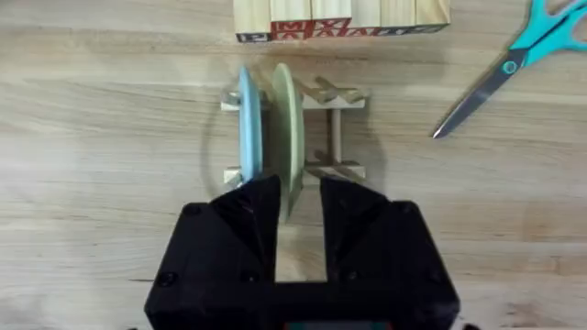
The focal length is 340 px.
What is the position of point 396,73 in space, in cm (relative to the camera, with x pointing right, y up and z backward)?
(9.2, 8.0, -31.0)

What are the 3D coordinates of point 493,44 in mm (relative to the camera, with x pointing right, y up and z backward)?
(182, 108, -311)

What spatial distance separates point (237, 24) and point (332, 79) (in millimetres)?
96

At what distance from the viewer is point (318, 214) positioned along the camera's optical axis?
320 millimetres

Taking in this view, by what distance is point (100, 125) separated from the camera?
30.2 cm

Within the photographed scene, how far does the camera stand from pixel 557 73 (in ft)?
1.040

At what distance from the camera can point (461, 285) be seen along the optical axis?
0.334 metres

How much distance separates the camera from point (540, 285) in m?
0.338

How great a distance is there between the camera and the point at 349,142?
1.031 ft

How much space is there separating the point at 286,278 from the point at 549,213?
0.876ft

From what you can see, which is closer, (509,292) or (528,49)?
(528,49)

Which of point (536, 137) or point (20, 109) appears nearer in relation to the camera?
point (20, 109)

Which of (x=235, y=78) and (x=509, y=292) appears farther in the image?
(x=509, y=292)

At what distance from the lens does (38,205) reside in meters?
0.306

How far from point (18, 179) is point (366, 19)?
33.7cm

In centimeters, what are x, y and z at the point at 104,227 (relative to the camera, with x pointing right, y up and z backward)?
(-17.9, -6.3, -31.1)

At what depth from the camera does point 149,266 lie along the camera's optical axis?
31.7cm

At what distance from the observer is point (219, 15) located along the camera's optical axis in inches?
11.70

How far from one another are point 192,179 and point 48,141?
0.432 feet

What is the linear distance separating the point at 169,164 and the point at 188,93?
68mm

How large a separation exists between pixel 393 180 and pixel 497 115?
11.6 centimetres
